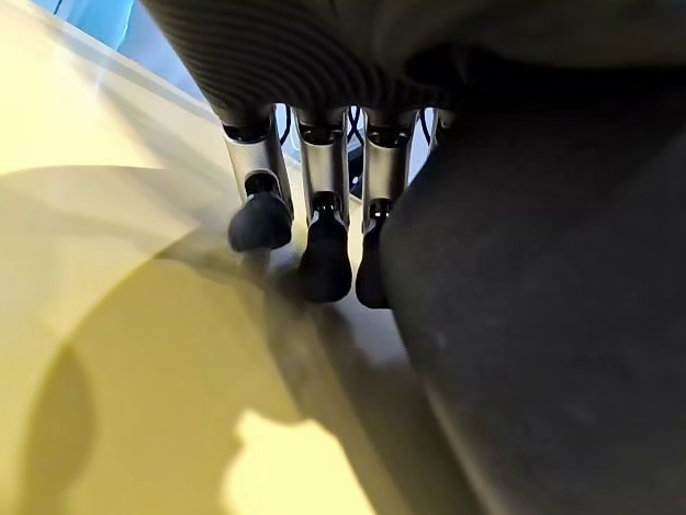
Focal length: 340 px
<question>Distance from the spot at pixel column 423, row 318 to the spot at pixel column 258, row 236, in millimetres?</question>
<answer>64</answer>
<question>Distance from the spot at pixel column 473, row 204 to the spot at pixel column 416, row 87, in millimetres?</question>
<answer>25</answer>
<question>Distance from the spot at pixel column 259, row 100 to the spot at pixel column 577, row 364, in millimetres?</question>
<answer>85</answer>
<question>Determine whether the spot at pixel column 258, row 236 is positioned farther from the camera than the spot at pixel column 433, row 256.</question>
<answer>Yes</answer>
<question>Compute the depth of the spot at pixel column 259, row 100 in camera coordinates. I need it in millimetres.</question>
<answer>86</answer>
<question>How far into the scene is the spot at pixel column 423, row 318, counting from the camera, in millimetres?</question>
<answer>69</answer>
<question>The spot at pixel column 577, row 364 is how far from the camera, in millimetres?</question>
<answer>49</answer>
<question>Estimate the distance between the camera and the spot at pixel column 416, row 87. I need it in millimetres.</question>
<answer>68</answer>
